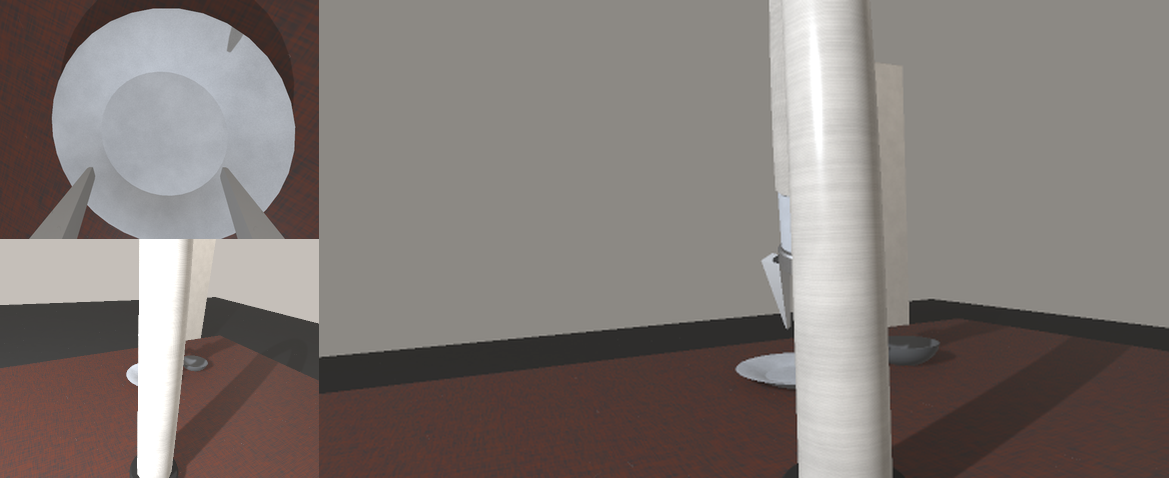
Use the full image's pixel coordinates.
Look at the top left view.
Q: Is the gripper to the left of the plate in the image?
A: yes
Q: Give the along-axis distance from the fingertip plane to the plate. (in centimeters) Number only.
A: 5.4
